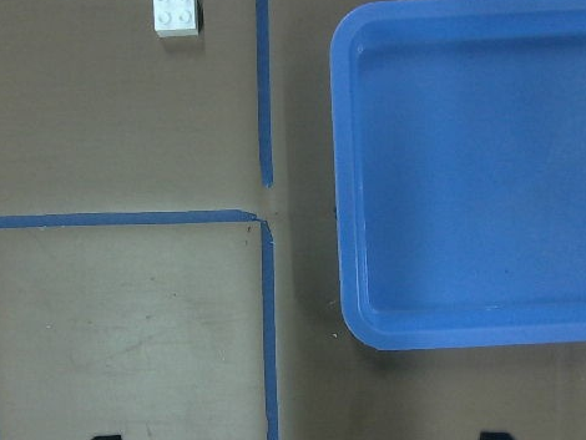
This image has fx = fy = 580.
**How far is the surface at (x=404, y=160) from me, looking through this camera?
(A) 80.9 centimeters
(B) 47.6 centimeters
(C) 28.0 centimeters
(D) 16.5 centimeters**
(B) 47.6 centimeters

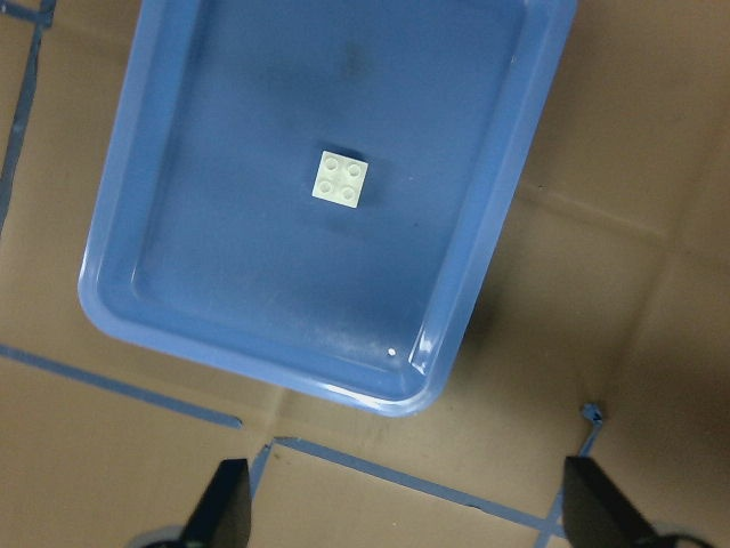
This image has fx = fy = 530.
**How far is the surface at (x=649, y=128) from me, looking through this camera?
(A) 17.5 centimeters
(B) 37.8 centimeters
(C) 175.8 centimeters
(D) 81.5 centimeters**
(B) 37.8 centimeters

